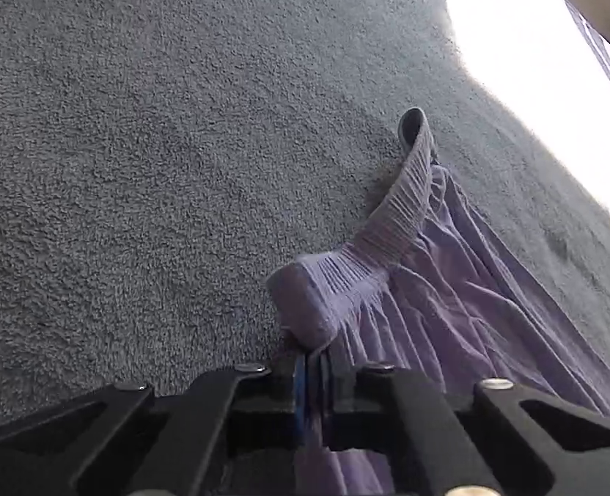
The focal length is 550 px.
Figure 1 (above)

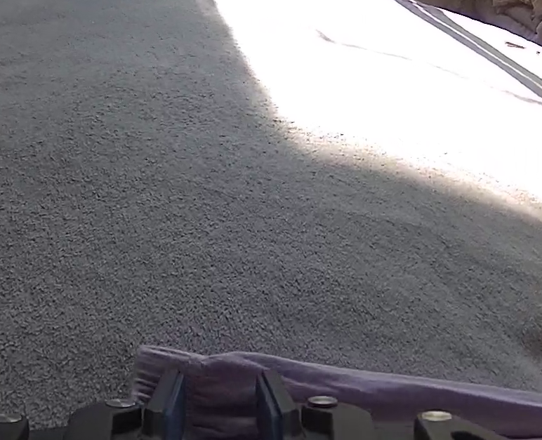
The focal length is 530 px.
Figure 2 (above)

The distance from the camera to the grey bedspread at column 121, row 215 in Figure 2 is 9.9 in.
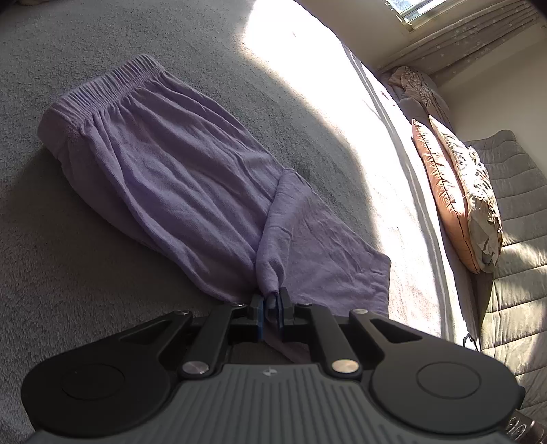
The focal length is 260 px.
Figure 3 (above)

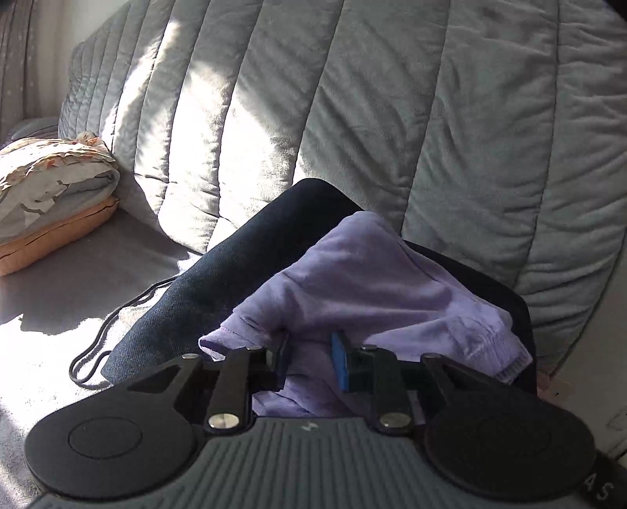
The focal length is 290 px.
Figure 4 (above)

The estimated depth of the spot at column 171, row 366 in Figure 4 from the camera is 3.1 in.
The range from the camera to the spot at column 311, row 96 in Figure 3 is 14.7 in.
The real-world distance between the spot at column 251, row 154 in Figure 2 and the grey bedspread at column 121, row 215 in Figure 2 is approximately 4.2 in.
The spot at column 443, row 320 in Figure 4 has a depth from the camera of 5.7 in.
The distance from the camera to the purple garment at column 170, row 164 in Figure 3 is 6.0 in.
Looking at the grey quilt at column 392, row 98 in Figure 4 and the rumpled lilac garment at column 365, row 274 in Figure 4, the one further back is the grey quilt.
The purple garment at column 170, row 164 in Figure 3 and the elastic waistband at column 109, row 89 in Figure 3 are 2.8 in apart.
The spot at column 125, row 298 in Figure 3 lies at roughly 4.6 in from the camera.
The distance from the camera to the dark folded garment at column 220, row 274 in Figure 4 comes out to 6.7 in.
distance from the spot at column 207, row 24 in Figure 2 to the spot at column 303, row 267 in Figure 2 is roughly 17.5 in
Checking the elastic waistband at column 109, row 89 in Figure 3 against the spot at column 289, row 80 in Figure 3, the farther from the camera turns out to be the spot at column 289, row 80 in Figure 3.
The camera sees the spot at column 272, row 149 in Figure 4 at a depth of 13.4 in.
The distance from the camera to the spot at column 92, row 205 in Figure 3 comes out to 4.5 in.
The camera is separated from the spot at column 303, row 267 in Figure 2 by 9.7 in.
